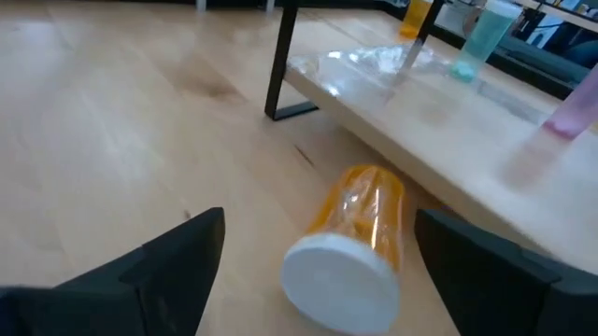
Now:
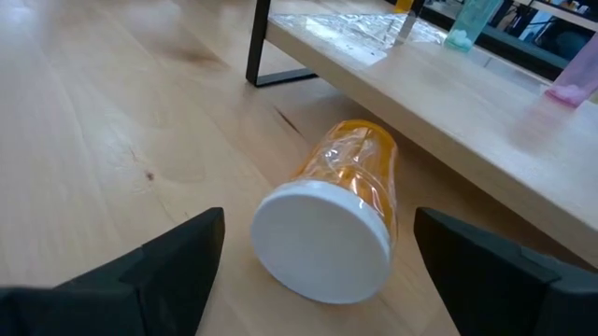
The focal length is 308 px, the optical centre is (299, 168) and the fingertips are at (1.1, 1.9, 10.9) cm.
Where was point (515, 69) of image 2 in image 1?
[517, 99]
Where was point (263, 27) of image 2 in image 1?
[281, 70]
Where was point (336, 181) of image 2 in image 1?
[353, 234]
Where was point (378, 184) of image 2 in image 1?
[389, 231]
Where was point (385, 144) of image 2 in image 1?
[394, 189]
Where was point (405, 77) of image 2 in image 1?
[407, 115]
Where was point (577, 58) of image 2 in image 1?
[579, 90]
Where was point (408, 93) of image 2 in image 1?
[410, 134]
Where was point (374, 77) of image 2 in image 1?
[377, 118]
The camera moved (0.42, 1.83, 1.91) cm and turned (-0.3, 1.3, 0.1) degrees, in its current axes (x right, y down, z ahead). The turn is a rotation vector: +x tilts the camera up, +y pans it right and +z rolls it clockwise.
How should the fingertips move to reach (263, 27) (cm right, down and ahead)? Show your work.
In image 1: (281, 70)
Lens distortion: small
Without the rotation = (281, 70) rotated by (0.3, -1.3, -0.1) degrees = (274, 68)
Parallax in y = 68 − 27 = 41 px
Pixels from centre = 68 − 168 = -100 px
Depth = (focal length × move down − pixels from centre × move ahead) ÷ parallax = (308 × 1.83 − (-100) × 1.91) ÷ 41 = (563.64 − (-191)) ÷ 41 = 754.64 ÷ 41 = 18.4 cm
Right of the camera = (x − centre x) × depth ÷ focal length = (263 − 299) × 18.4 ÷ 308 = -2.2 cm
Down from the camera = (y − centre y) × depth ÷ focal length = (27 − 168) × 18.4 ÷ 308 = -8.4 cm
From the fingertips = (right, down, depth) − fingertips = (-2.2, -8.4, 18.4) − (1.1, 1.9, 10.9) = (-3.3, -10.3, 7.5) cm
Between the fingers? no
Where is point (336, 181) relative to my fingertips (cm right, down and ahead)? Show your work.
In image 1: (353, 234)
Lens distortion: small
Without the rotation = (353, 234) rotated by (0.3, -1.3, -0.1) degrees = (346, 232)
Parallax in y = 232 − 181 = 51 px
Pixels from centre = 232 − 168 = 64 px
Depth = (focal length × move down − pixels from centre × move ahead) ÷ parallax = (308 × 1.83 − 64 × 1.91) ÷ 51 = (563.64 − 122.24) ÷ 51 = 441.4 ÷ 51 = 8.7 cm
Right of the camera = (x − centre x) × depth ÷ focal length = (336 − 299) × 8.7 ÷ 308 = 1.0 cm
Down from the camera = (y − centre y) × depth ÷ focal length = (181 − 168) × 8.7 ÷ 308 = 0.4 cm
From the fingertips = (right, down, depth) − fingertips = (1.0, 0.4, 8.7) − (1.1, 1.9, 10.9) = (-0.1, -1.5, -2.2) cm
Between the fingers? no
